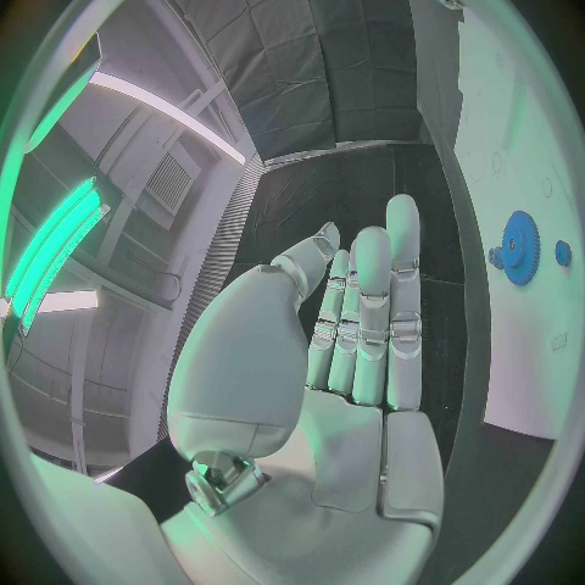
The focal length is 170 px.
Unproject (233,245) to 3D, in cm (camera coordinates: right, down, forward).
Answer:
(-49.5, -31.2, 125.3)

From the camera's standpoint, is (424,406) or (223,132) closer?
(424,406)

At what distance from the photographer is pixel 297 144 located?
1.03m

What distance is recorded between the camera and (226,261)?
1249 mm

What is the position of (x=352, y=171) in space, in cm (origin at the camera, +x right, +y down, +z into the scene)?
(35.6, -61.0, 88.3)

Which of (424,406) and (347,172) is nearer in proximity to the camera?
(424,406)

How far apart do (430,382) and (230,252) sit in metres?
1.40

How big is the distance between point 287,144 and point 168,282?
5.138 ft

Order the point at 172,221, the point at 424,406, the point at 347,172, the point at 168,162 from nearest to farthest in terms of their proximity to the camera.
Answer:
the point at 424,406 → the point at 347,172 → the point at 168,162 → the point at 172,221

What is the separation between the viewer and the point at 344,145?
979 millimetres

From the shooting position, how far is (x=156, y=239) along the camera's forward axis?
138.6 centimetres

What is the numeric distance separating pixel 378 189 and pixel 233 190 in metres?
1.45

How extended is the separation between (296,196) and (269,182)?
0.39 metres

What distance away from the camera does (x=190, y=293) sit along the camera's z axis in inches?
55.88

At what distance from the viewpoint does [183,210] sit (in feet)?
5.01

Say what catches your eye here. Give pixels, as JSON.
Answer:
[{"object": "gear", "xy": [521, 248]}]

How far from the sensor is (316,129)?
0.90 m

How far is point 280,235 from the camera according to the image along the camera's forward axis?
1.02 m
